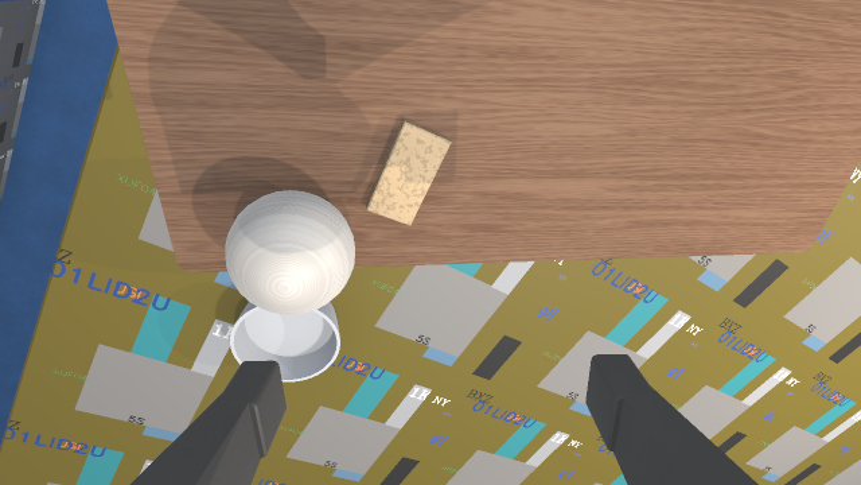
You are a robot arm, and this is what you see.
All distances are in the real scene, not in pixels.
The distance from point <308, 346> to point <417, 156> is 157 millimetres.
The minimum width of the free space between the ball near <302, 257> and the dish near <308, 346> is 8 millimetres.
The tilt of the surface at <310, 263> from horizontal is 30°.
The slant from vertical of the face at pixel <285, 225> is 37°.
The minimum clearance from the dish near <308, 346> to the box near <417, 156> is 68 millimetres.
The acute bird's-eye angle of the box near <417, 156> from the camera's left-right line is 64°.
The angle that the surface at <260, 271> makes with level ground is 23°.
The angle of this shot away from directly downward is 31°.
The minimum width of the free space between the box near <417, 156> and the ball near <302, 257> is 16 millimetres.
